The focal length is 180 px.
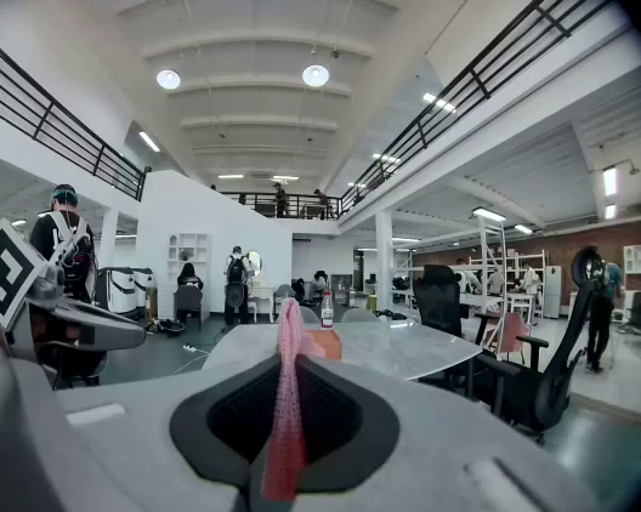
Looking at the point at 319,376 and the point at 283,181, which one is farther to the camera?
the point at 283,181

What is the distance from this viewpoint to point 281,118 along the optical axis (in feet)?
15.44

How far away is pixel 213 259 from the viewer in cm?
352.7

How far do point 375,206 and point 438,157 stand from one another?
1.78 meters

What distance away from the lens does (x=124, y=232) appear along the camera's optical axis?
3.02 m

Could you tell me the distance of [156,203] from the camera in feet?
10.53

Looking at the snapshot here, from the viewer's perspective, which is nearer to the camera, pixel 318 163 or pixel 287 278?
pixel 287 278

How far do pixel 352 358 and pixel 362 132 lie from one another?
5.00 metres

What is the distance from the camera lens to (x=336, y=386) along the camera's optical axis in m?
0.07

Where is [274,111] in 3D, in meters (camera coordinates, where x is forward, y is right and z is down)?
(4.442, -1.172, -4.224)

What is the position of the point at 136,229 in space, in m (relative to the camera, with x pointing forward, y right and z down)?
(3.141, -4.421, -0.707)

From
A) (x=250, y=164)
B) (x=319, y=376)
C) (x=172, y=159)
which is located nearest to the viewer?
(x=319, y=376)

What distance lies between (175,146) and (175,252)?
3.73m

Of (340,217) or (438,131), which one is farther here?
(340,217)

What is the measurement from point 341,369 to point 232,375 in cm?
5.3

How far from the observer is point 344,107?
4509mm

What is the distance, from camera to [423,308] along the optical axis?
1472 mm

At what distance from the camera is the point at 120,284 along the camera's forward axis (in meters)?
2.11

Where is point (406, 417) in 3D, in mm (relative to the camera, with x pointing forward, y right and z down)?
(47, 31, 53)

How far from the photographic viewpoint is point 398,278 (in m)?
3.59

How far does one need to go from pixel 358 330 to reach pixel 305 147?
6492 millimetres

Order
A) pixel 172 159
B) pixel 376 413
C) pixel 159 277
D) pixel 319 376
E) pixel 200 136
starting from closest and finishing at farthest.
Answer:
1. pixel 376 413
2. pixel 319 376
3. pixel 159 277
4. pixel 172 159
5. pixel 200 136

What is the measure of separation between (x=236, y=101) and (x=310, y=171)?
3589 millimetres
